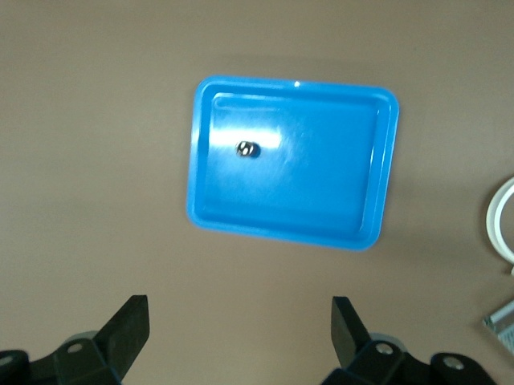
The gripper, to aim squarely at the blue tray at (321, 184), must move in the image up.
The approach-axis offset between the TCP and the blue tray at (321, 184) is 0.384 m.
I need to move sideways to line up with the blue tray at (321, 184), and the move is 0.118 m to the right.
